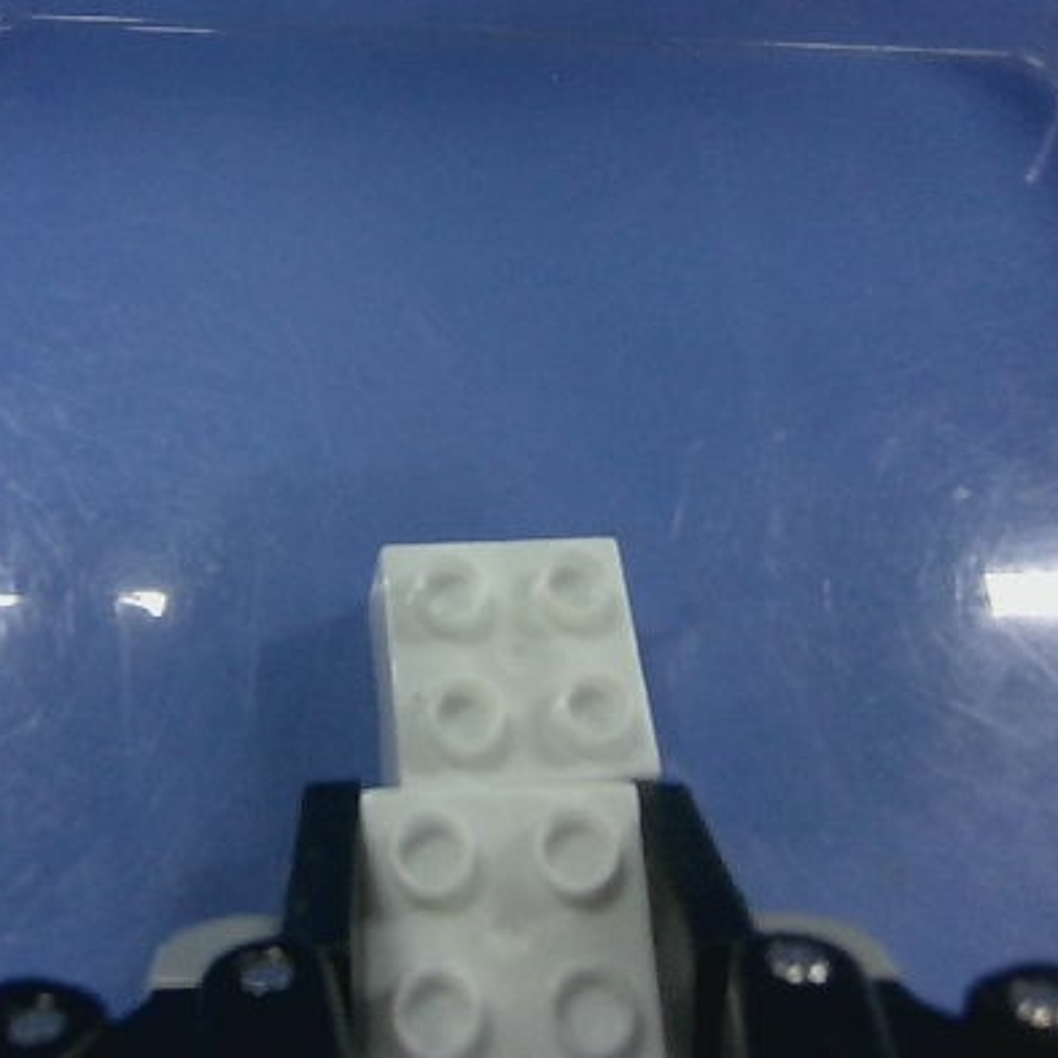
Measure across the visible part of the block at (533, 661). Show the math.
Physical size ≈ 3.3 cm
Opposite edges: (379, 667), (637, 657)
Apparent size = √((637 − 379)² + (667 − 657)²) = 258 px
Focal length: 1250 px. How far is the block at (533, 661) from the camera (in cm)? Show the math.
Depth = focal length × physical size ÷ apparent size = 1250 × 3.3 ÷ 258 = 16.0 cm
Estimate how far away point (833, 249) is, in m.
0.23
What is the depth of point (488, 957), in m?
0.13
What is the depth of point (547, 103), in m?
0.24
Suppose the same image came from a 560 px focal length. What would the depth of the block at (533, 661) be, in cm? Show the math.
Depth = focal length × physical size ÷ apparent size = 560 × 3.3 ÷ 258 = 7.2 cm
